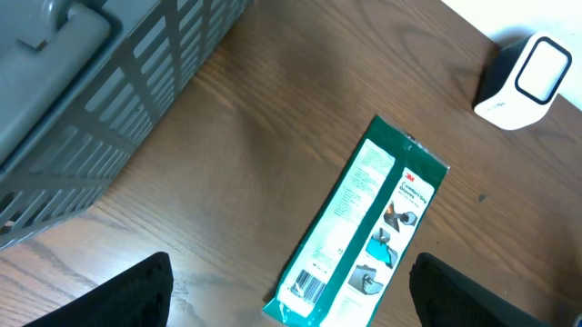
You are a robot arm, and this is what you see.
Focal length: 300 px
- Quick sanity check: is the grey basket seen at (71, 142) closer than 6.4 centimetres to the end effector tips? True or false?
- False
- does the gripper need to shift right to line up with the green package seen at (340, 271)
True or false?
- True
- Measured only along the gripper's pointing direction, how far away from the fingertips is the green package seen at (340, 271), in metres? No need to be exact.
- 0.21 metres more.
